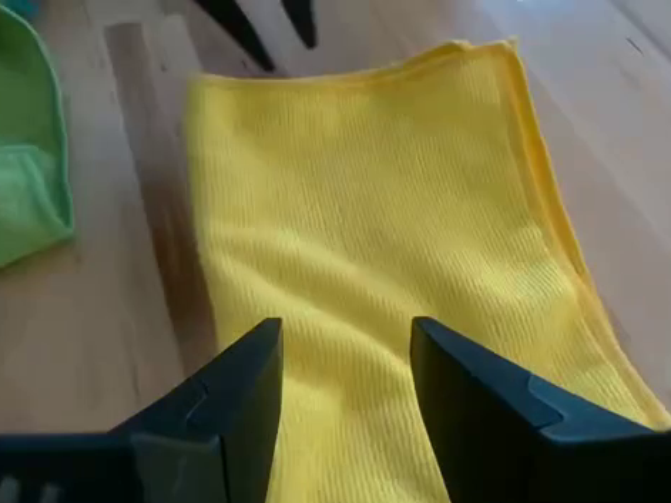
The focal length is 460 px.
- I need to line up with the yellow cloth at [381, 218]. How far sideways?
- Right 2 cm.
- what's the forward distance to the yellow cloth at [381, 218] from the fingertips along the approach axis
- 11 cm.
